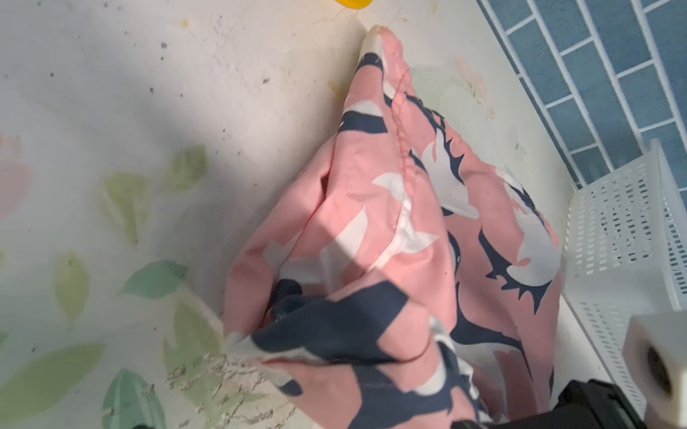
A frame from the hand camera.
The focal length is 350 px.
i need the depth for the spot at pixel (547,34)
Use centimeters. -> Along the camera's viewing axis, the spot at pixel (547,34) is 49.6 cm out.
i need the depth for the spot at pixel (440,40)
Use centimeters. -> Along the camera's viewing axis, the spot at pixel (440,40) is 39.3 cm out.
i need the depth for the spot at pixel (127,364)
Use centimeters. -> Along the camera's viewing axis, the spot at pixel (127,364) is 13.4 cm out.
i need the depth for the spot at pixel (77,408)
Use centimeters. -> Along the camera's viewing axis, the spot at pixel (77,408) is 12.0 cm out.
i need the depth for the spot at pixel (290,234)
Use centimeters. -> Along the camera's viewing axis, the spot at pixel (290,234) is 16.1 cm out.
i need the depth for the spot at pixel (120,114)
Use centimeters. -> Along the camera's viewing axis, the spot at pixel (120,114) is 15.2 cm out.
